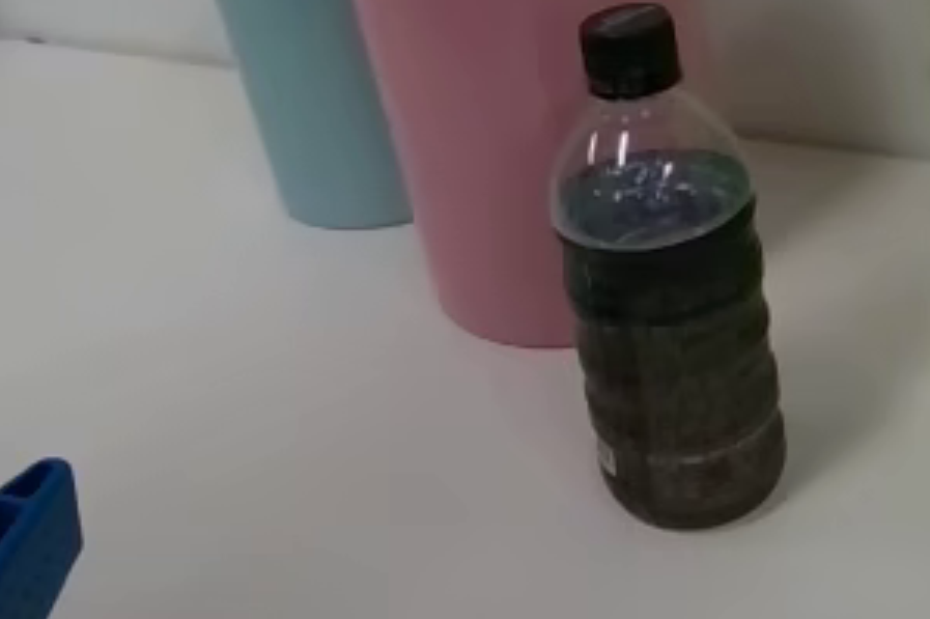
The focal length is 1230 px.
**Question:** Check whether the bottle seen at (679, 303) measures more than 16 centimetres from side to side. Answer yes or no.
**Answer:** no

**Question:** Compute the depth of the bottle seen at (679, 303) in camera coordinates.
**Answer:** 39.2 centimetres

